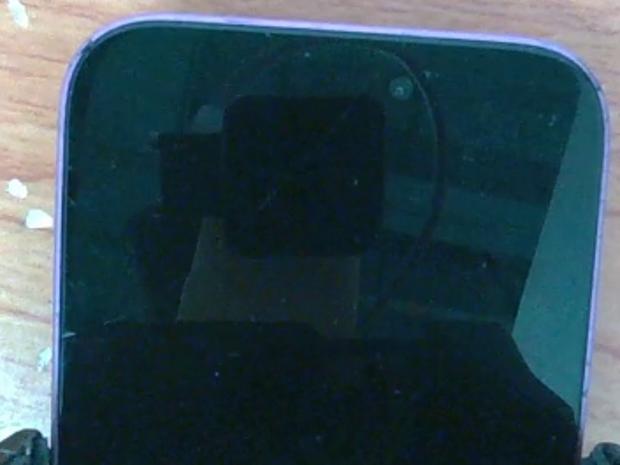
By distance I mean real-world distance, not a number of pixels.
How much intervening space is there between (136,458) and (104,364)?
1.3 cm

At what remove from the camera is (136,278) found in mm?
88

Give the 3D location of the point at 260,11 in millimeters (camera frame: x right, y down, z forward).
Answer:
(-7, -32, 100)

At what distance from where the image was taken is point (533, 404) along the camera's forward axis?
9.1cm

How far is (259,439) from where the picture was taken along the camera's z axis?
8.9cm

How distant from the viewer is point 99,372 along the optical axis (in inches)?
3.47

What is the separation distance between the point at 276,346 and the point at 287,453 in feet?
0.046

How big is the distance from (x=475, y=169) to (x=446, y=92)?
11 mm

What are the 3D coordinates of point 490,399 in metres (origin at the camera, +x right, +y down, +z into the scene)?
(0.024, 0.022, 0.090)

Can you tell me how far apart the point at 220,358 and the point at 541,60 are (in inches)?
2.22

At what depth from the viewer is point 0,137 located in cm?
10.1

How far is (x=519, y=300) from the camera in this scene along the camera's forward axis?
9.0cm

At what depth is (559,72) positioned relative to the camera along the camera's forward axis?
8.9 cm

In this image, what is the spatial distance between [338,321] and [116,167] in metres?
0.035

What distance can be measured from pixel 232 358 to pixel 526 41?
0.056 metres

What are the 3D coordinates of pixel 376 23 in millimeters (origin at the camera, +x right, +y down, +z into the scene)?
(10, -31, 101)

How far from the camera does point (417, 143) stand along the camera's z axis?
3.49 inches

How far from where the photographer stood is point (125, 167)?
8.8cm
